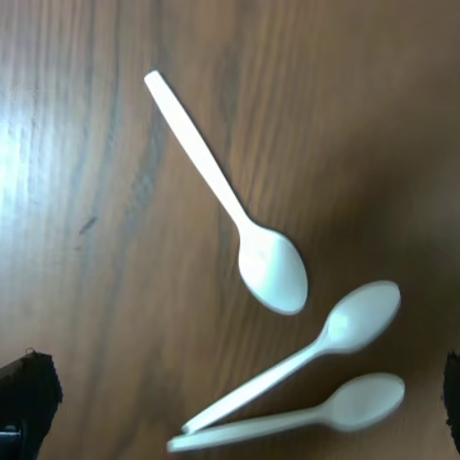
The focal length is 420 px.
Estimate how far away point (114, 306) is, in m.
0.246
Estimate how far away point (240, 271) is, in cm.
25.7
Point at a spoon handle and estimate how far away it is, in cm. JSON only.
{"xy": [173, 110], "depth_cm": 23.2}
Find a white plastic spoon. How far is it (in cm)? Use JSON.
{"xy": [368, 396], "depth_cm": 29.2}
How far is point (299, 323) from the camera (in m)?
0.272
